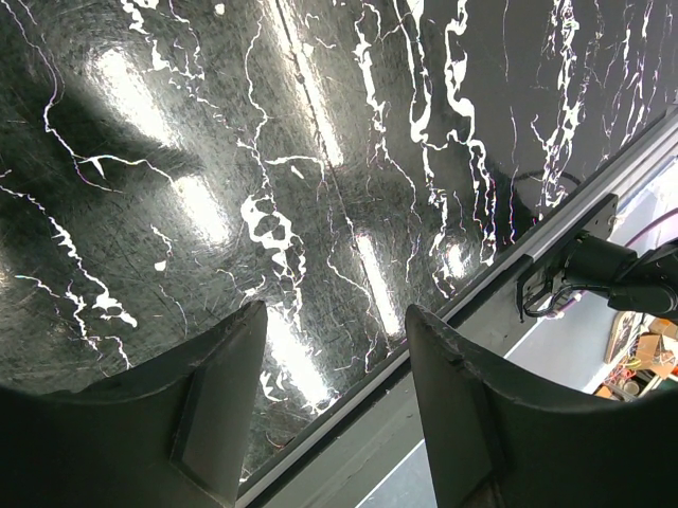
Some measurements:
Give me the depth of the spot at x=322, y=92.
23.0 centimetres, roughly.
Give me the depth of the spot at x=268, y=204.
23.7 centimetres, roughly.
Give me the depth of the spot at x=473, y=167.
33.6 centimetres, roughly.
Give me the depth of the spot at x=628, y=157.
51.8 centimetres, roughly.
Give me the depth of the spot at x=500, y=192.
37.5 centimetres, roughly.
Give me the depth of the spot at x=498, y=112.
32.9 centimetres, roughly.
